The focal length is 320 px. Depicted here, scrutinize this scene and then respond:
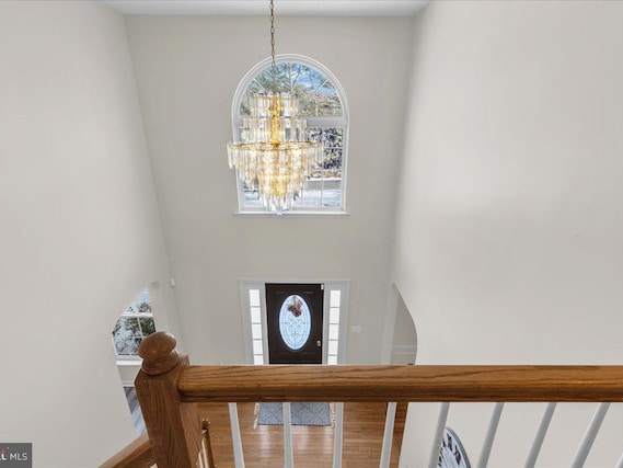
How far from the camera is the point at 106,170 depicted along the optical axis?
302 centimetres

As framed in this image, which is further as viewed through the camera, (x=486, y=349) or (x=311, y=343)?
(x=311, y=343)

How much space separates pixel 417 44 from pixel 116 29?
304 centimetres

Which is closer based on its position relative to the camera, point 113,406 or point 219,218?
point 113,406

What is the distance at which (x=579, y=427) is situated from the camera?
1.19 meters

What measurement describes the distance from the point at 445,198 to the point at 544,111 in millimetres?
1149

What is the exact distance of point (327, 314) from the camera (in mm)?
4840

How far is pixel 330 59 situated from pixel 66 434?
4.11m

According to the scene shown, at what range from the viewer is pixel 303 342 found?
504cm

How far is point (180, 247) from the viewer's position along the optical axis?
14.3 feet

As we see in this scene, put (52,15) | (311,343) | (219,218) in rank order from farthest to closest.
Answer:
(311,343), (219,218), (52,15)

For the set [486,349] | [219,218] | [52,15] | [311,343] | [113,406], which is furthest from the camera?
[311,343]

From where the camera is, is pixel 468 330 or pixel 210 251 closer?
pixel 468 330

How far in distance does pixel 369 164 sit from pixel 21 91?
3258 millimetres

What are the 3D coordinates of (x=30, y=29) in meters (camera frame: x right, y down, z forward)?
(-1.89, -1.37, 2.14)

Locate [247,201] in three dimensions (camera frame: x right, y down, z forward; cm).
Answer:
(-84, -43, 428)

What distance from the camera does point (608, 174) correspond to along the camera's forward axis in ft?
3.70

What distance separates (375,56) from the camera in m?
3.59

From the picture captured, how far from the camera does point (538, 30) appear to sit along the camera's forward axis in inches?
57.8

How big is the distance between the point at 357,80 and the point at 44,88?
9.47 ft

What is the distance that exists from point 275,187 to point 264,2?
197 centimetres

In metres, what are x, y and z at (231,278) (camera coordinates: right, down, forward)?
(-1.13, 0.64, 4.56)

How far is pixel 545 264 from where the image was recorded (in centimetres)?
143
